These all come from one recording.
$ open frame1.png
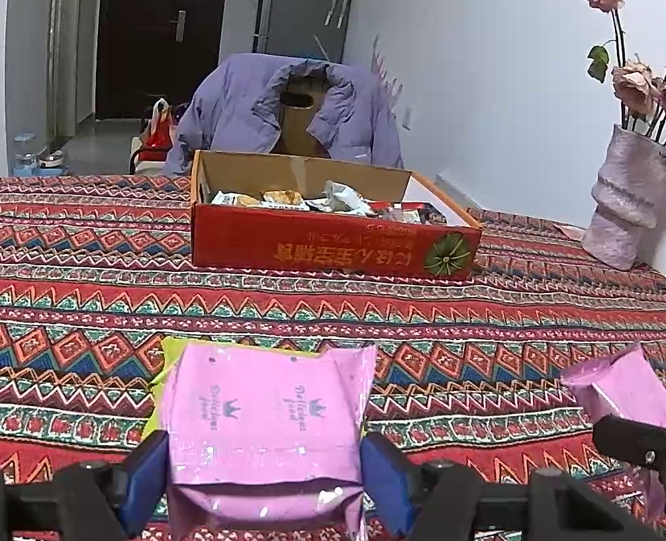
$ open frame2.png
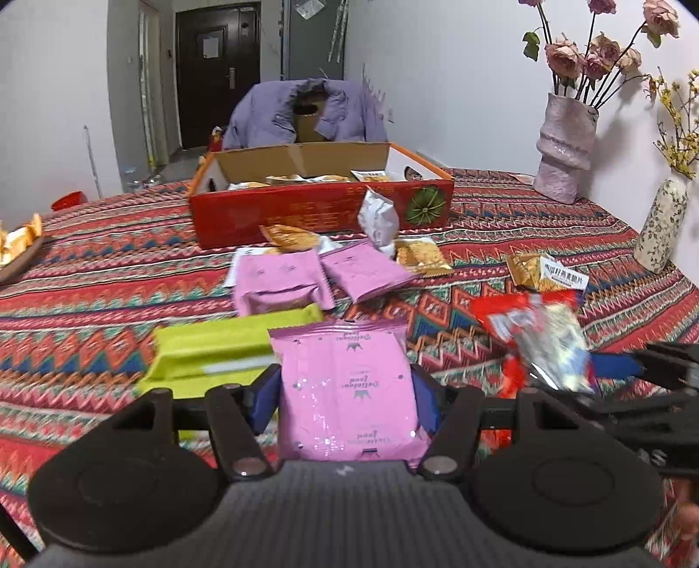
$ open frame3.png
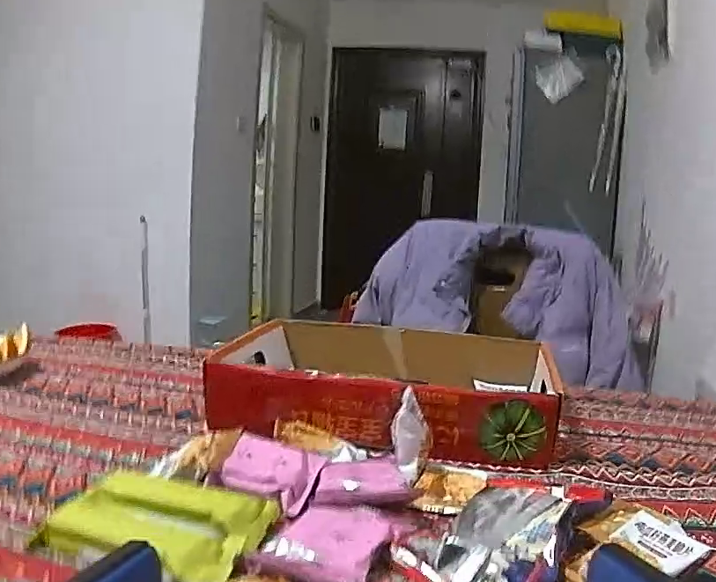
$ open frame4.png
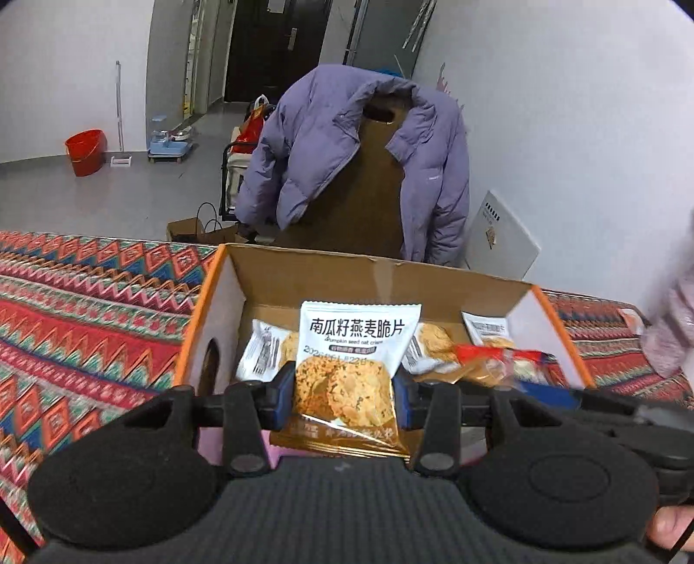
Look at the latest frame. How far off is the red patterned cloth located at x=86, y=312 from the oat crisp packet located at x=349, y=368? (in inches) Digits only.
11.1

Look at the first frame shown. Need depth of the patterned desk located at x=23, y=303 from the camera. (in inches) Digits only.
15.2

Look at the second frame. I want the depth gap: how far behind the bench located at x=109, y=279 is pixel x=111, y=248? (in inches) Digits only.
2.2

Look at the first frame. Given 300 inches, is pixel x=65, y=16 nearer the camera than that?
yes

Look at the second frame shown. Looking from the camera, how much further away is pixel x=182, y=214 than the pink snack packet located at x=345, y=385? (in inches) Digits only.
12.3

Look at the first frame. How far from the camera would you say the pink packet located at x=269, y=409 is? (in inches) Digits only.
5.8

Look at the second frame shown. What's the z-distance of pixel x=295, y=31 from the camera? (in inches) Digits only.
84.7

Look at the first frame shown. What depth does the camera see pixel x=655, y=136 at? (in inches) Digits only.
27.2

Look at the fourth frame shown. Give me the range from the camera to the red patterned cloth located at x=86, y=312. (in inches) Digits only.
9.7

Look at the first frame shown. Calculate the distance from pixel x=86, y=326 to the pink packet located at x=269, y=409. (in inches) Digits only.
11.8

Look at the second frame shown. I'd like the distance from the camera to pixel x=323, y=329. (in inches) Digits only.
6.3

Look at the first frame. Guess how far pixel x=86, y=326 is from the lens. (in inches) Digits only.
15.0

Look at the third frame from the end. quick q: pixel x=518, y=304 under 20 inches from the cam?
yes

